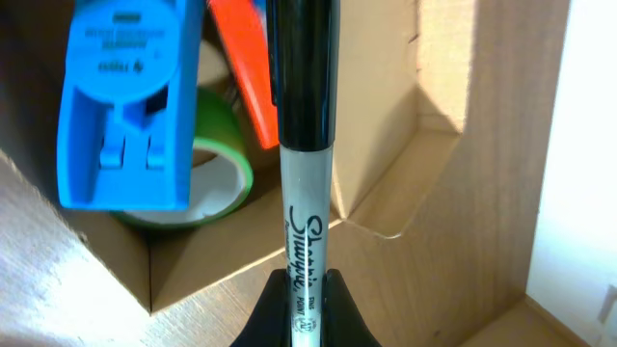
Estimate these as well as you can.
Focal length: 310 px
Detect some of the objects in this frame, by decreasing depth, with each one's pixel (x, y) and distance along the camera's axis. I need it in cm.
- cardboard box: [405, 67], 23.9 cm
- green tape roll: [219, 185], 21.8 cm
- red plastic object: [241, 30], 16.8 cm
- blue plastic tool: [126, 125], 14.3 cm

